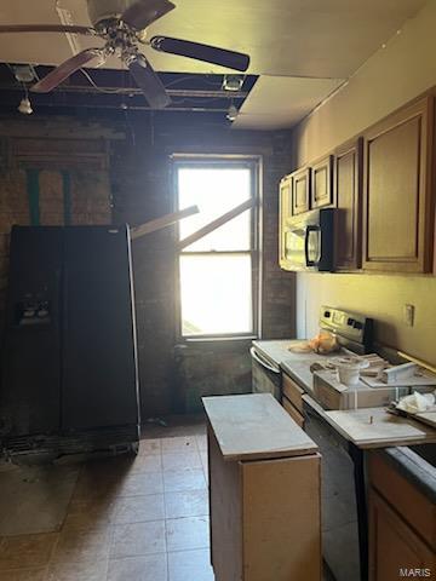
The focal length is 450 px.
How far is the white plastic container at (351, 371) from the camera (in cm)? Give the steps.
Edges: (333, 364), (369, 364)
Physical size ≈ 16.1 cm
Size in the image = 369 − 333 = 36 px
Distance = focal length × physical size / size in the image = 450 × 16.1 / 36 = 201.3 cm
